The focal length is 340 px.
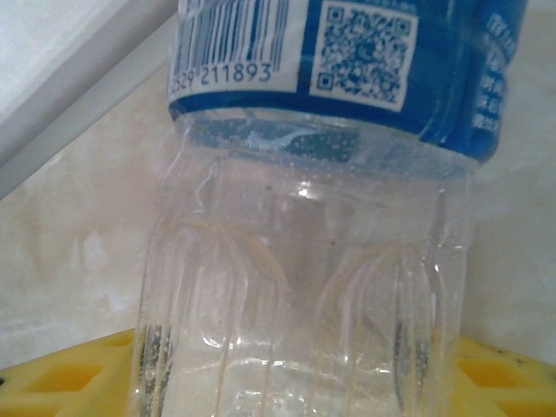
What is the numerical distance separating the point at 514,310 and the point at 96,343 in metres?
0.10

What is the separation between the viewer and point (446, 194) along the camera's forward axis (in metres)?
0.09

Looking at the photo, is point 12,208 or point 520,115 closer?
point 520,115

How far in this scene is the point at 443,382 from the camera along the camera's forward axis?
0.07m

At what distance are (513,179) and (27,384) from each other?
0.380 feet

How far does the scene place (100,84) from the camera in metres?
0.15

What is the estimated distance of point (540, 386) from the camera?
61 mm

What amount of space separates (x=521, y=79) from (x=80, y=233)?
0.17m

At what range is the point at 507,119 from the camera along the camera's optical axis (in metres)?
0.09

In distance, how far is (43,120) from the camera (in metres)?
0.18

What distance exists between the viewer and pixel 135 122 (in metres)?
0.14

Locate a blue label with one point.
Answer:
(300,95)

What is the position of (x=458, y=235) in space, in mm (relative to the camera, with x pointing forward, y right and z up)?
(89, 47, -6)

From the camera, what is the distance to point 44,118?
176 millimetres

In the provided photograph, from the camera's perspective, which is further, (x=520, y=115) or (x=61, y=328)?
(x=61, y=328)

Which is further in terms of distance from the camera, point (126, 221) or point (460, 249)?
point (126, 221)

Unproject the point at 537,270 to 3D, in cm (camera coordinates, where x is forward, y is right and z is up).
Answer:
(8.3, 6.4, -1.4)
